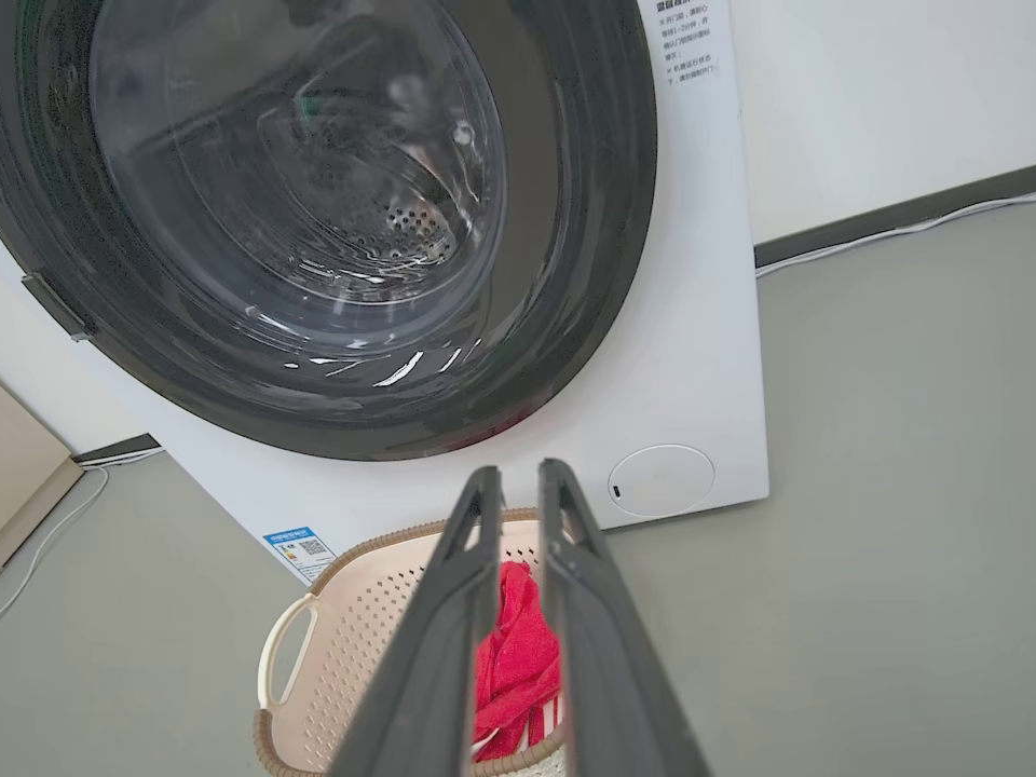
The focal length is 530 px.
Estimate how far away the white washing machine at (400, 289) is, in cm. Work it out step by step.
Physical span ≈ 59.4 cm
Edge pixels: (28, 289), (754, 289)
Span in pixels = 754 − 28 = 726 px
Depth = focal length × physical span / span in pixels = 530 × 59.4 / 726 = 43.4 cm
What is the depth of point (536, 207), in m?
0.375
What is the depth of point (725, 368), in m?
0.483
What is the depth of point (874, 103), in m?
0.916
